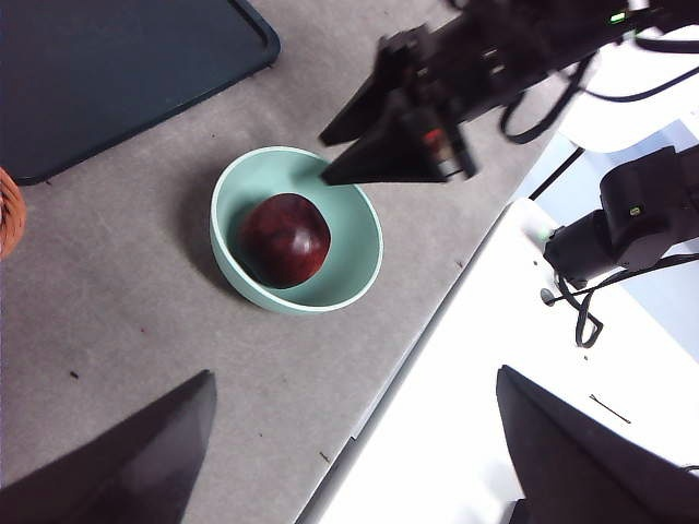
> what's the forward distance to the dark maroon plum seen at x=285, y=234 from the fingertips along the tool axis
Still 19.8 centimetres.
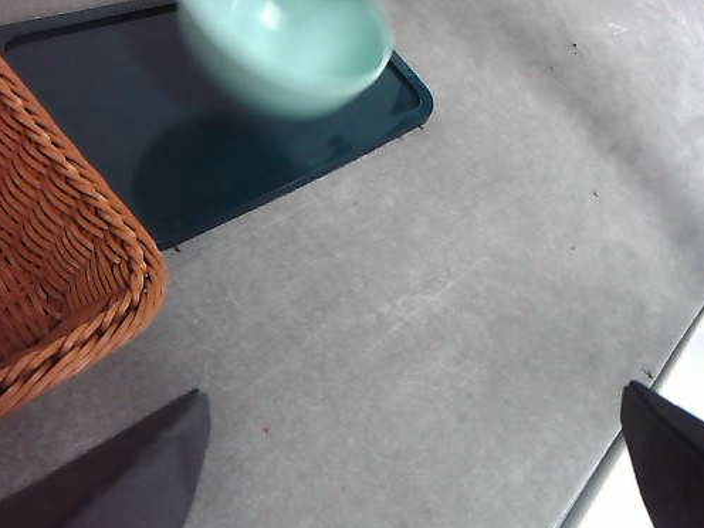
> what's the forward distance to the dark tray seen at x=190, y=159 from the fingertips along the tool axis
Still 27.3 centimetres.
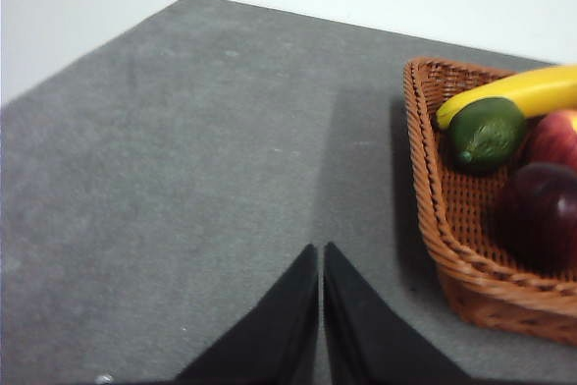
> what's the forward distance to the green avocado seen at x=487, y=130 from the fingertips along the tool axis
Still 22.4 centimetres.
